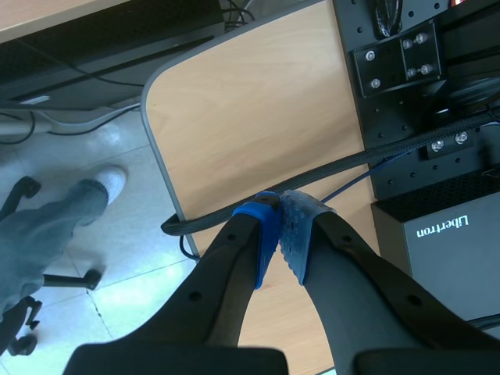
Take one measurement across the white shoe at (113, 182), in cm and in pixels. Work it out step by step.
True span ~ 10.2 cm
Endpoints: (104, 167), (120, 193)
Apparent span = sqrt((120 - 104)**2 + (193 - 167)**2) = 31 px
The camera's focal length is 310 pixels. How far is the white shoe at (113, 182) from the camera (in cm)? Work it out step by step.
Depth = focal length * true span / apparent span = 310 * 10.2 / 31 = 102.0 cm
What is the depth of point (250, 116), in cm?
35.6
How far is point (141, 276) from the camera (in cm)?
114.9
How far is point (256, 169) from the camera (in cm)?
37.1
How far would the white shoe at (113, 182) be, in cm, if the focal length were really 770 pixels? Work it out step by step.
Depth = focal length * true span / apparent span = 770 * 10.2 / 31 = 253.4 cm
